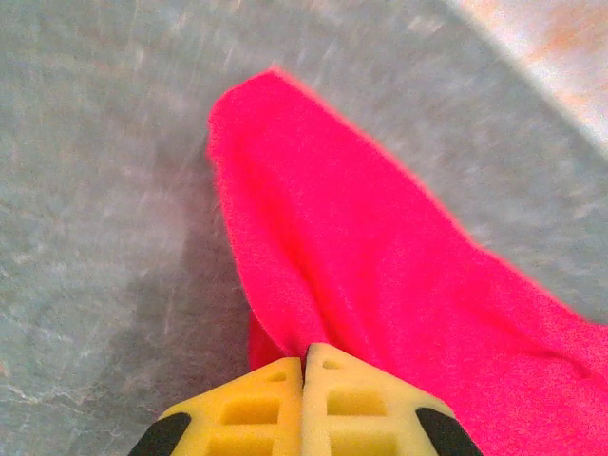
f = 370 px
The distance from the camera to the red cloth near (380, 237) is 27 cm.
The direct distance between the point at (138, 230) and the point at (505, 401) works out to 30 cm.
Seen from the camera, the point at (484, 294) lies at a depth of 29 cm.
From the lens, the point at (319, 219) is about 25 cm away.
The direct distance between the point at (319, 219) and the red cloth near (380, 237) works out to 5 cm.
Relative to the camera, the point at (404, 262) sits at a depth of 27 cm.
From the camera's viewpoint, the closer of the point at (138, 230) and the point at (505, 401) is the point at (138, 230).
